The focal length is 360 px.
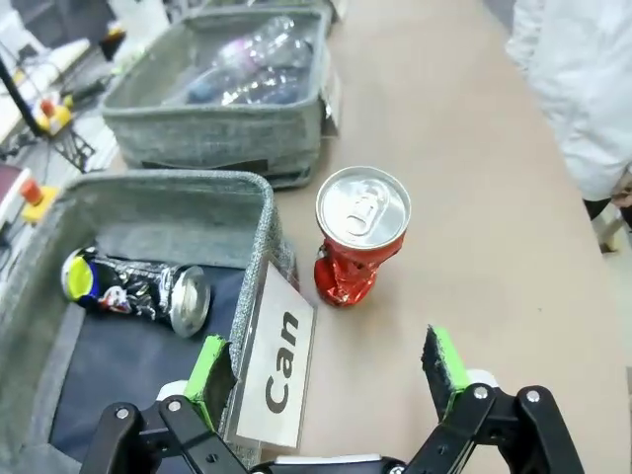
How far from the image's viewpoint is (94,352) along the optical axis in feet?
0.877

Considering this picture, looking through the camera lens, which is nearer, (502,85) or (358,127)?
(358,127)

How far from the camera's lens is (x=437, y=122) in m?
0.410

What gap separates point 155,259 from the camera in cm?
31.4

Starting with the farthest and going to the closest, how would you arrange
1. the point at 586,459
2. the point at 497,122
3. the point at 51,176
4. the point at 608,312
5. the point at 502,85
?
the point at 51,176 → the point at 502,85 → the point at 497,122 → the point at 608,312 → the point at 586,459

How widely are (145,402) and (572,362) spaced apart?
1.150 feet

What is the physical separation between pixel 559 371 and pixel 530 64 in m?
0.728

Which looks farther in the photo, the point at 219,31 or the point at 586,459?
the point at 219,31

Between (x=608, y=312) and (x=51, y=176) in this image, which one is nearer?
(x=608, y=312)

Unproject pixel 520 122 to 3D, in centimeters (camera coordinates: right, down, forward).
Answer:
(27.4, -16.4, 40.8)

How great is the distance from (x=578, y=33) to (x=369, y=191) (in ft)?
2.175

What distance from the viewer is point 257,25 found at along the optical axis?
0.463 metres

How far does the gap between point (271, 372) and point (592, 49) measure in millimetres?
745

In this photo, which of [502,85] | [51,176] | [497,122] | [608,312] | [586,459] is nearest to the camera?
[586,459]

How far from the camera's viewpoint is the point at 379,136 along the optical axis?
1.315ft

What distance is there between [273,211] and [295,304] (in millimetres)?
67

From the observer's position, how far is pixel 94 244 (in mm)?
322

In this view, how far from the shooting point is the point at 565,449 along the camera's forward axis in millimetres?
63

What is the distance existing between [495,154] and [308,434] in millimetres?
353

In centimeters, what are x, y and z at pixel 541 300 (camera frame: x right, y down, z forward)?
(19.8, 4.9, 27.1)

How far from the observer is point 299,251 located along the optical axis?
319 millimetres

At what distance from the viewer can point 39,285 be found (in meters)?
0.251

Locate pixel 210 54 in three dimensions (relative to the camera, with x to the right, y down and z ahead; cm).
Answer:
(-16.5, -29.6, 48.7)
